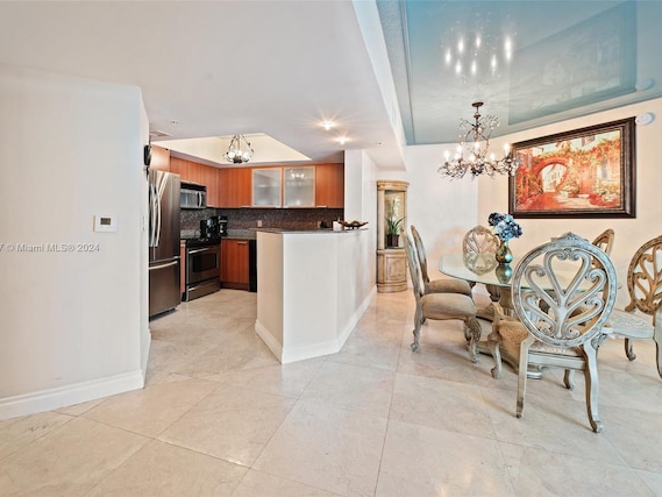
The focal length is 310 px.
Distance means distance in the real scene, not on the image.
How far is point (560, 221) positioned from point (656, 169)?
1.07m

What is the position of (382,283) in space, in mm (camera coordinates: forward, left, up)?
(5239, -856, -591)

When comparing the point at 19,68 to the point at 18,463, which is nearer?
the point at 18,463

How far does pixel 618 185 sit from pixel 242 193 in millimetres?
5355

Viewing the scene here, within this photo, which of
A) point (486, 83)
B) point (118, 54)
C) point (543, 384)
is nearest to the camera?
point (118, 54)

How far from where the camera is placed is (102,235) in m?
2.06

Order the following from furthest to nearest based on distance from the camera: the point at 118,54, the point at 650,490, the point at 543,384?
the point at 543,384 > the point at 118,54 > the point at 650,490

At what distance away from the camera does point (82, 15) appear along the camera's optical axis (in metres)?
1.36

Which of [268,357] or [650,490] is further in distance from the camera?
[268,357]

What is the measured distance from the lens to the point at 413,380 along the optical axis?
2375mm

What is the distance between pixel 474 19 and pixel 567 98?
6.97 feet

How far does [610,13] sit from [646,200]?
2388mm

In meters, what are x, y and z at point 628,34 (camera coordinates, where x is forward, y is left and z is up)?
(2.37, -2.22, 1.60)

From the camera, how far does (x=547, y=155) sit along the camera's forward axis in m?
4.35

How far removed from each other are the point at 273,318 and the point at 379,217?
288cm

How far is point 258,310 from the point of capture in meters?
3.32

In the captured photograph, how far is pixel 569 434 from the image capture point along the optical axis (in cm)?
179

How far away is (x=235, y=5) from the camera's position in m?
1.32

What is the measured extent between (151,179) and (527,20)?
12.0 feet

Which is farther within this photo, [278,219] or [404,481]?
[278,219]

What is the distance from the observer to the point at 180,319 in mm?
3750

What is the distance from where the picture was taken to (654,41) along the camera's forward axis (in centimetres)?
247

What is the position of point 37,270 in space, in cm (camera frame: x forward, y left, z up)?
(189, 186, -14)
